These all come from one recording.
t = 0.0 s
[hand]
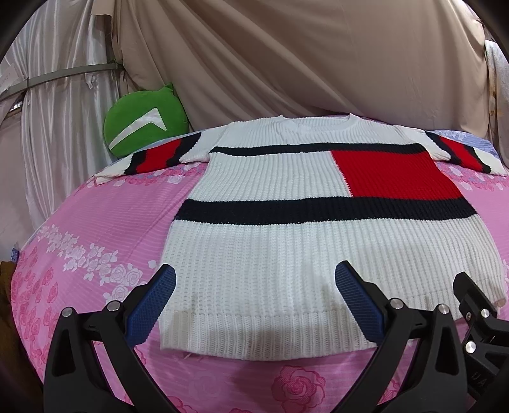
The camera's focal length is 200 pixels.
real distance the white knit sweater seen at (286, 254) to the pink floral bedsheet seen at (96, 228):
31.1 cm
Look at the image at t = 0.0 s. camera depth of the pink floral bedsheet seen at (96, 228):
25.2 cm
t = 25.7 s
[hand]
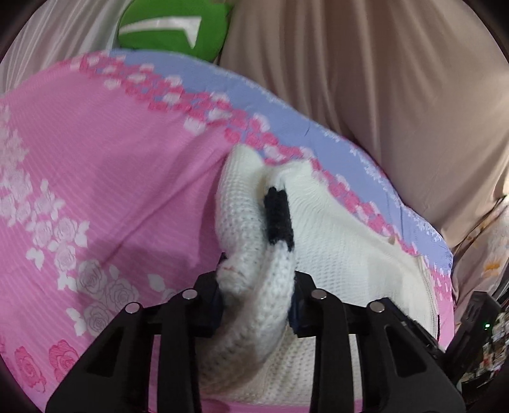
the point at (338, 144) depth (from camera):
39.1 cm
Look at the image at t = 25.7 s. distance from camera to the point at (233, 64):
46.8 cm
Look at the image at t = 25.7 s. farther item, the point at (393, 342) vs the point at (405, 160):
the point at (405, 160)
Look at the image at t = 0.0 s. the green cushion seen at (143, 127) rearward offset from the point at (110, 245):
35.9 cm
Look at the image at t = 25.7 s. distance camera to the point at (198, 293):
7.8 cm
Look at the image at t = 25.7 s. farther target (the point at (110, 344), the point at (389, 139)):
the point at (389, 139)
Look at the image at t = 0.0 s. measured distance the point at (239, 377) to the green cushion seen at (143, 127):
72.7 cm
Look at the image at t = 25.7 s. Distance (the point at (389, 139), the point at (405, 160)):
8.9 cm
